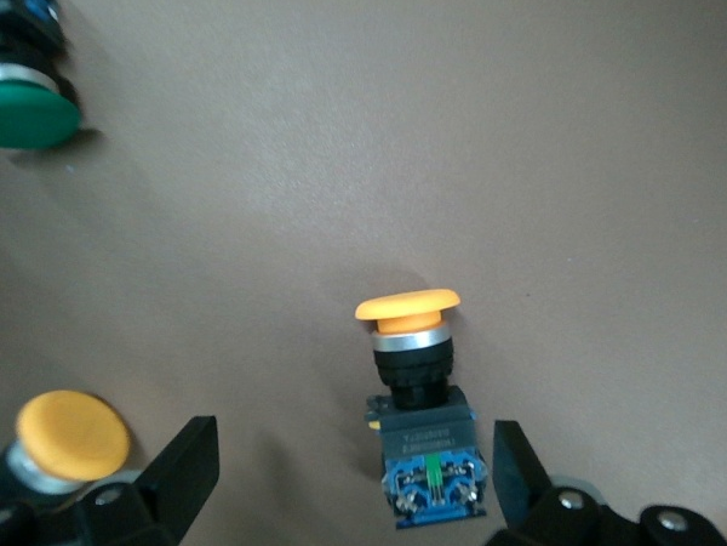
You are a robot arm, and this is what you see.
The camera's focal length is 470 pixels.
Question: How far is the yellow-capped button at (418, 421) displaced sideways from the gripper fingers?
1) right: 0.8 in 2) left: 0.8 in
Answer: 1

